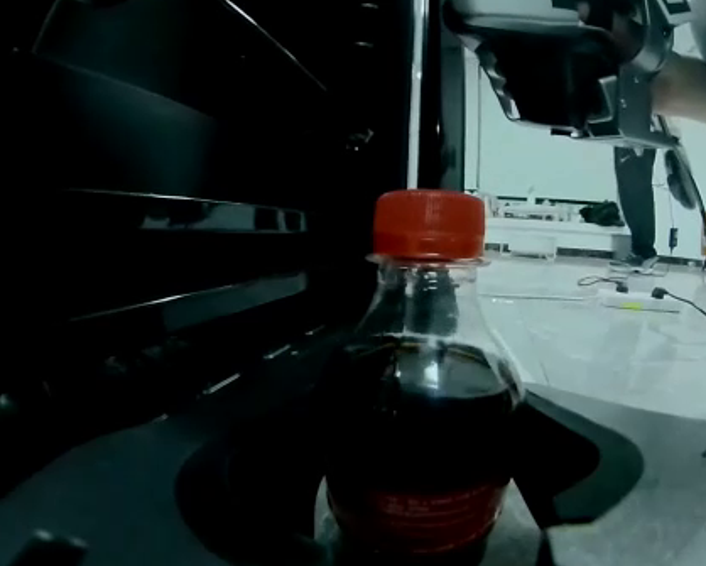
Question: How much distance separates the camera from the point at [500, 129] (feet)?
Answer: 7.9 ft

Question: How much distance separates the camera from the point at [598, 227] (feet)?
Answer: 6.2 ft

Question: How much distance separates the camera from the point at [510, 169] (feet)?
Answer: 8.1 ft

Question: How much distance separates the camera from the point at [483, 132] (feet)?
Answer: 8.3 ft

